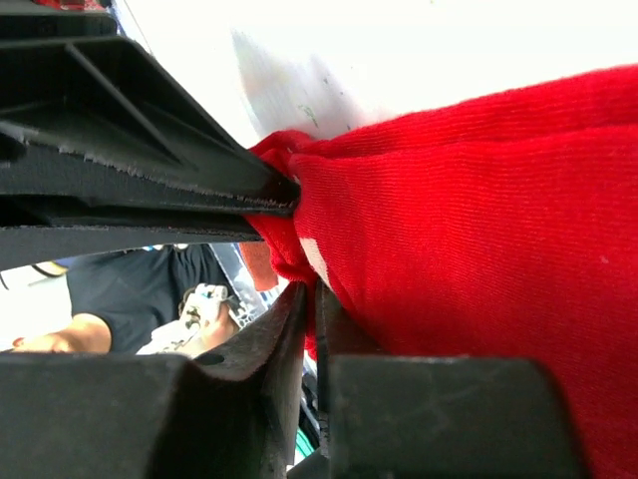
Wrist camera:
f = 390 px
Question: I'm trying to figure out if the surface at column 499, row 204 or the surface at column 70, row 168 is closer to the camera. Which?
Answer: surface at column 499, row 204

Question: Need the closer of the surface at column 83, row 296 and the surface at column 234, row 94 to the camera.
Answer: surface at column 234, row 94

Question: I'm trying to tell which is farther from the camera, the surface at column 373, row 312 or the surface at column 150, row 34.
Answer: surface at column 150, row 34

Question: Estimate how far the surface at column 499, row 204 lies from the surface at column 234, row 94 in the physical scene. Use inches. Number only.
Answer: 5.5

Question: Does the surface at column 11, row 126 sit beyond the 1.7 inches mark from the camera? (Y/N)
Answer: Y

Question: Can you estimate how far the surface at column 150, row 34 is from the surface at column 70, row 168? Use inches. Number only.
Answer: 9.1

